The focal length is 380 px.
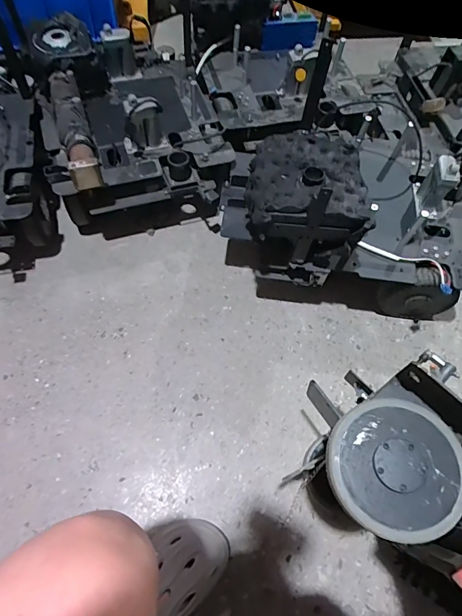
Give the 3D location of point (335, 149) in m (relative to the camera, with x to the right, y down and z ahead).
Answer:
(0.198, -0.300, 0.721)

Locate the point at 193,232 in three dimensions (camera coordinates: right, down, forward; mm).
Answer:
(-101, -205, 1027)

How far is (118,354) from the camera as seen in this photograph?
860mm

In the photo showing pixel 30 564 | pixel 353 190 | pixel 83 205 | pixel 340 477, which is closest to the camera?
pixel 30 564

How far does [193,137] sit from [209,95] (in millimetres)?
185

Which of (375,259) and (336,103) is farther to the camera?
(336,103)

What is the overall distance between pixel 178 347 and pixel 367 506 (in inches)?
21.79

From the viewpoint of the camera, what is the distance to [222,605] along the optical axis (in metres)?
0.654

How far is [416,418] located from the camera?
0.438 metres

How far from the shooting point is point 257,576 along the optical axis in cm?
67.8

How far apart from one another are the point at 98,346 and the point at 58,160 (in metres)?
0.470

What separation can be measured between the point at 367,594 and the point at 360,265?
610 mm

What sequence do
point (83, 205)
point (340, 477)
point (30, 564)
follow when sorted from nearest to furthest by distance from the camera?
point (30, 564)
point (340, 477)
point (83, 205)

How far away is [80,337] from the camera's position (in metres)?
0.869

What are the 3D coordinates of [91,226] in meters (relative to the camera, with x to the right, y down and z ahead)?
(-0.351, -0.206, 0.963)

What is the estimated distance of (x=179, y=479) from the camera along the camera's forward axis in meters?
0.743

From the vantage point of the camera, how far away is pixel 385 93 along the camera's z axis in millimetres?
1088

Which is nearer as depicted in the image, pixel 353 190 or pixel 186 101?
pixel 353 190

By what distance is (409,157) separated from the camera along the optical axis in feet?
3.086

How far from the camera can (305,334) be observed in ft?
2.951

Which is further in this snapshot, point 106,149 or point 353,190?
point 106,149

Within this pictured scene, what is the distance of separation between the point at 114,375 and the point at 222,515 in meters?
0.360

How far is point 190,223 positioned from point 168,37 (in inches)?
38.66
